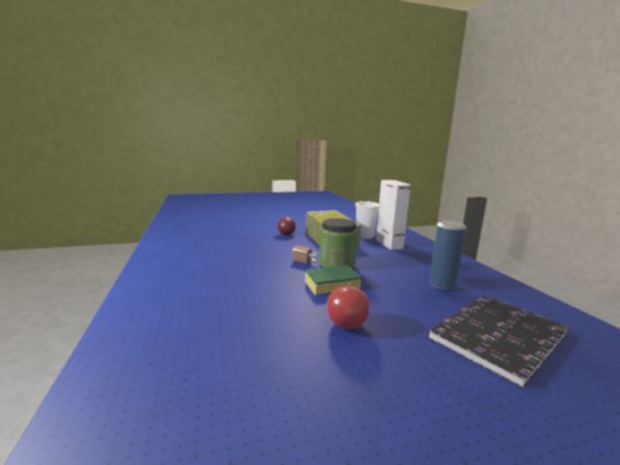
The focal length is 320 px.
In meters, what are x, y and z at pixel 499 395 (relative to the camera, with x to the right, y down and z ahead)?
(0.227, 0.196, 0.389)

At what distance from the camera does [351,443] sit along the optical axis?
324 mm

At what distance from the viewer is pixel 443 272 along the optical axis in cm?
64.3

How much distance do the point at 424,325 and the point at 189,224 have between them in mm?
824

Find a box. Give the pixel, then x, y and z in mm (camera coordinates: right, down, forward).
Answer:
[392, 213], at (221, -50, 865)

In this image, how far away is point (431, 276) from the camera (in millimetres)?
668

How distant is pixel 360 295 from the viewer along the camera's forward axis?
0.500 m

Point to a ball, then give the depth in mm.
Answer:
[286, 226], 951 mm

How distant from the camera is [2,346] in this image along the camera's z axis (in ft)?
5.642

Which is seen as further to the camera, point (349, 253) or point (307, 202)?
point (307, 202)

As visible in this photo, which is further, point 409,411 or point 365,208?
point 365,208

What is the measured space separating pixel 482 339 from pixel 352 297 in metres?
0.200

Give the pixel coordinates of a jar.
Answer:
[338,242]

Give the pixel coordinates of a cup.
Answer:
[367,218]

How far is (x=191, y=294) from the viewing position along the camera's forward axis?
610mm

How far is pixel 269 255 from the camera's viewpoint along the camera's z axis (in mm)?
821

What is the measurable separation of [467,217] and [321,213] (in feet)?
5.310

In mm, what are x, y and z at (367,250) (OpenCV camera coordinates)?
(156, 48, 875)

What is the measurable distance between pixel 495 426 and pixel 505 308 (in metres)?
0.274

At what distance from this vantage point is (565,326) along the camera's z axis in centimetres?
51.6

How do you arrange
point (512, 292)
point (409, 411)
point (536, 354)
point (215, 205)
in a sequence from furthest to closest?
point (215, 205)
point (512, 292)
point (536, 354)
point (409, 411)
